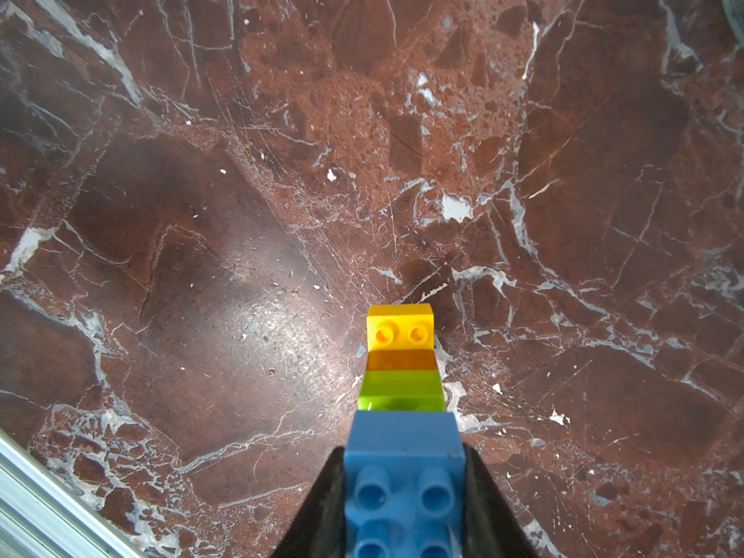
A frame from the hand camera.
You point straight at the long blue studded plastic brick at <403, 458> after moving 0.0 centimeters to the right and 1.3 centimeters up.
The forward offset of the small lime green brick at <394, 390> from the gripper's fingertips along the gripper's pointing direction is 2.6 centimeters.
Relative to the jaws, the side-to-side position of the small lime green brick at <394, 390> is 0.4 centimeters to the left.
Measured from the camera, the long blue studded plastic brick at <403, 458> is 8.2 centimeters away.
